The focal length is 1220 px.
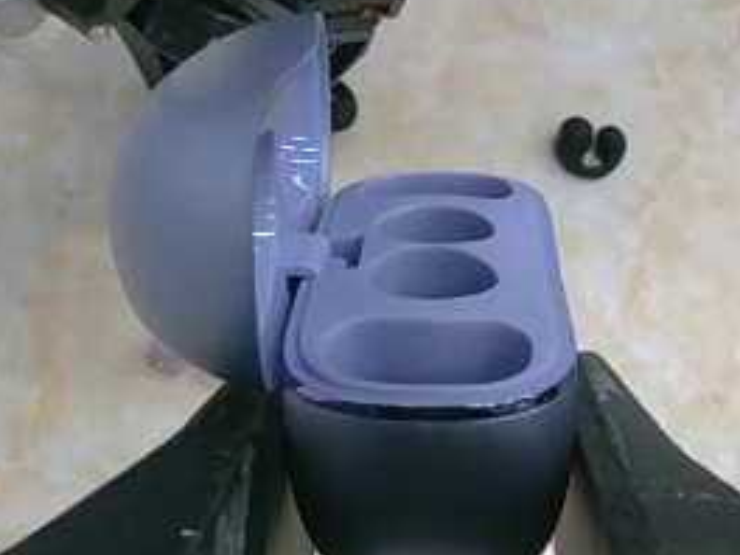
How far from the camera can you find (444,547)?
0.350 feet

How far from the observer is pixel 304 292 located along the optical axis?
0.121 metres

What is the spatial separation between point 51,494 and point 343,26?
0.537 ft

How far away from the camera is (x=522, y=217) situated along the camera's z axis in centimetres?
13.6

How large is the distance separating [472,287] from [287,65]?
3.1cm

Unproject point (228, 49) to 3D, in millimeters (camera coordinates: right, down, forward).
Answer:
(-15, -25, 132)

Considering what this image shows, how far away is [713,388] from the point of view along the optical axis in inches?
16.27

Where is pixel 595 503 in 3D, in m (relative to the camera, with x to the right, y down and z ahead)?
(0.018, 0.018, 0.096)

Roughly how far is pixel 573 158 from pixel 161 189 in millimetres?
347

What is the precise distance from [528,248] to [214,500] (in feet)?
0.158

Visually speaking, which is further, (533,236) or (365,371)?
(533,236)

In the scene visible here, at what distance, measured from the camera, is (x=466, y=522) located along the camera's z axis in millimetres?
105

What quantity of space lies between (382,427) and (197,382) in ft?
0.968

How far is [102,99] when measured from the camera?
44.4 centimetres

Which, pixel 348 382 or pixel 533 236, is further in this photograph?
pixel 533 236

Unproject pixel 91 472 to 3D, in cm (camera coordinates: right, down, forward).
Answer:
(-8.4, 5.8, 37.2)

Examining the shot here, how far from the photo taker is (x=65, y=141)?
43.3 cm

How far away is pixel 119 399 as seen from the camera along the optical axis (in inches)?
15.13

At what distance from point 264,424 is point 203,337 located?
0.010 m

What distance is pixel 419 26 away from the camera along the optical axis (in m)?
0.482
